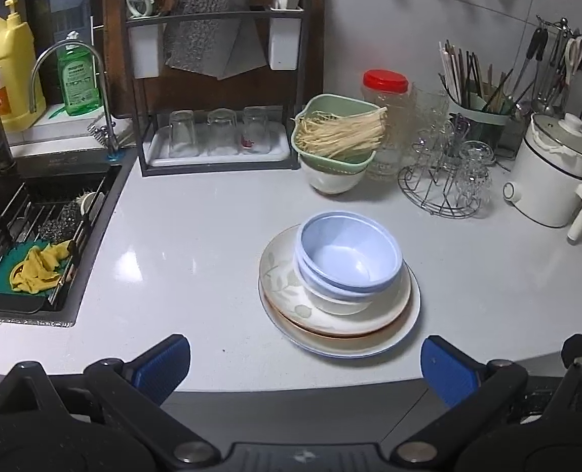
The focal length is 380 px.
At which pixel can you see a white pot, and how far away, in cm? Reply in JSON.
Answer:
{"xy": [555, 171], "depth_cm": 57.6}

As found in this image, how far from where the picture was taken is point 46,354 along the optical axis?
15.30 inches

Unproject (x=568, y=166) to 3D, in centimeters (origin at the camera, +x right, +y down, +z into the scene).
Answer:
(50.9, -13.6, 55.5)

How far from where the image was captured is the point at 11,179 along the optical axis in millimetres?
676

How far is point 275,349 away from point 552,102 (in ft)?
2.63

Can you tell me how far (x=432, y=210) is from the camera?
25.63 inches

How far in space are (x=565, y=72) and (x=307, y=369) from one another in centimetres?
81.7

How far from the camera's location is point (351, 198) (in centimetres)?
66.1

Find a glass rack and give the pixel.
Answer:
(216, 136)

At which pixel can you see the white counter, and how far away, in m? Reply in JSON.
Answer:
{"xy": [186, 257], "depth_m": 0.531}

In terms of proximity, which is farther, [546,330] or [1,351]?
[546,330]

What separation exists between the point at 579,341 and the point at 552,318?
432 millimetres

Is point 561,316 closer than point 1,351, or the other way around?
point 1,351

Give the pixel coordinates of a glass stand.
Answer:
(449, 176)

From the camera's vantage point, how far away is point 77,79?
2.364 feet

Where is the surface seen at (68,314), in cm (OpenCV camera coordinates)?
(-29.9, 10.1, 43.8)

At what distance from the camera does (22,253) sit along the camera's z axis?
0.61m

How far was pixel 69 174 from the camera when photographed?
0.68 metres

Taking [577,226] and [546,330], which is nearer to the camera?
[546,330]

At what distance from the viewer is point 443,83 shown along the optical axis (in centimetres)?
71.9

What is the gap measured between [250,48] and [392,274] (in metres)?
0.43
